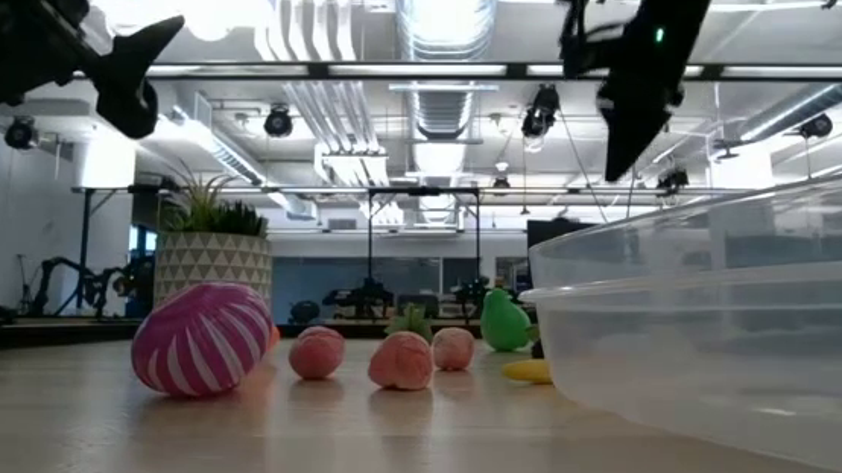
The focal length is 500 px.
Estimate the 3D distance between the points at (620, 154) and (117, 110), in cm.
44.3
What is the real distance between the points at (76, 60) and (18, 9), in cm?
4.8
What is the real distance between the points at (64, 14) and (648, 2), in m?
0.491
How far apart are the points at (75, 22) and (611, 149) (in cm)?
48.4
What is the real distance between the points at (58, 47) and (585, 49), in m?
0.425
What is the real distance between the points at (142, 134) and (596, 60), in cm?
40.9
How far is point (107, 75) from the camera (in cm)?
40.1
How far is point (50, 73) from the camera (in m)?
0.374
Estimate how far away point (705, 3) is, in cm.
41.6
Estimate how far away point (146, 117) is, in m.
0.449
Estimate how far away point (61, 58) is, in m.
0.393
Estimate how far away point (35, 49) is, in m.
0.363
